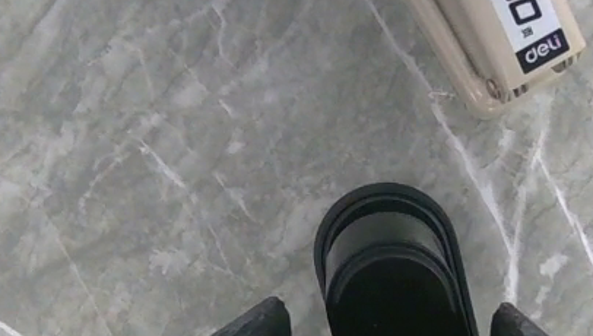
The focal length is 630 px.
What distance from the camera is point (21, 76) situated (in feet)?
0.644

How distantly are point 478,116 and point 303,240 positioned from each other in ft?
0.205

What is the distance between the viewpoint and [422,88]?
184 mm

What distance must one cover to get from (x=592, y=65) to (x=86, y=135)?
0.485ft

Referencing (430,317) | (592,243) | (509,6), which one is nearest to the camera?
(430,317)

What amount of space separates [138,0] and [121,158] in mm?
44

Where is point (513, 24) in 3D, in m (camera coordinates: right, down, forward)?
(0.051, -0.034, 0.146)

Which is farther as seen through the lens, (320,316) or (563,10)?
(320,316)

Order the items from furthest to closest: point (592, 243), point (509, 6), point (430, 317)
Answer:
1. point (592, 243)
2. point (509, 6)
3. point (430, 317)

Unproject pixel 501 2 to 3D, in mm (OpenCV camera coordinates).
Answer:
(48, -39, 145)

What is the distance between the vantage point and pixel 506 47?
0.148 metres

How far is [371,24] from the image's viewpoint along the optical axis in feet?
0.610

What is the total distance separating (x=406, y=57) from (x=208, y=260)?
8.2 centimetres

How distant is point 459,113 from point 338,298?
82 mm

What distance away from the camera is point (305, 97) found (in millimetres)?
187

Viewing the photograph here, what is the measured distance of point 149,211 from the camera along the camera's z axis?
191 mm

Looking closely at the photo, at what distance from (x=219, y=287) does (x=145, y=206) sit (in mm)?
31

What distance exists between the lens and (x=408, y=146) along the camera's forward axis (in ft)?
0.603

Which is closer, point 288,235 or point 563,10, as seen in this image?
point 563,10

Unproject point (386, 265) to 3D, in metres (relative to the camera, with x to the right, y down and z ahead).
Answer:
(0.018, 0.019, 0.122)

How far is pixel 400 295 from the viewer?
0.122m

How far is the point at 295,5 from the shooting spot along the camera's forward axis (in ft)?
0.618

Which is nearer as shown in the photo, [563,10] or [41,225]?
[563,10]
